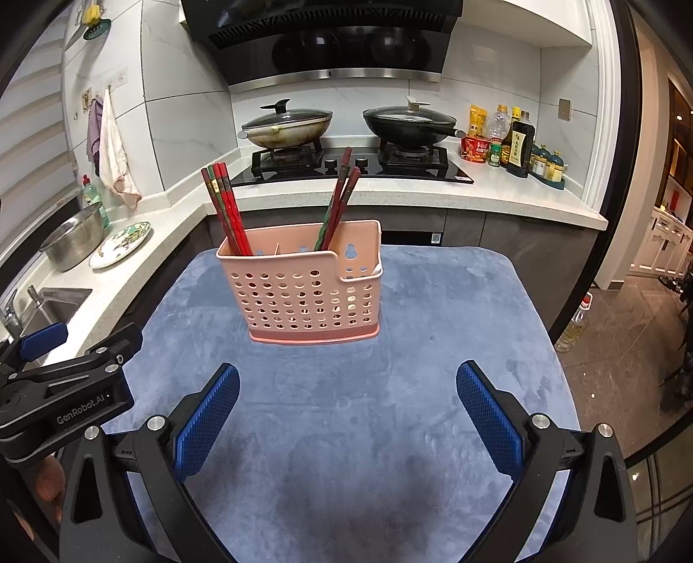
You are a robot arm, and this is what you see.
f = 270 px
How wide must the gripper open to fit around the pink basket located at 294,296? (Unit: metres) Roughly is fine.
Just about 0.18 metres.
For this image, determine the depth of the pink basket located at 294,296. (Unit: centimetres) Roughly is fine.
Estimated at 30 centimetres.
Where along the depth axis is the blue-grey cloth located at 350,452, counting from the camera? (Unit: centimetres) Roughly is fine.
Its depth is about 25 centimetres.
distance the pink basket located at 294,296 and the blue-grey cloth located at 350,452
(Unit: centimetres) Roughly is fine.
Looks like 19 centimetres.
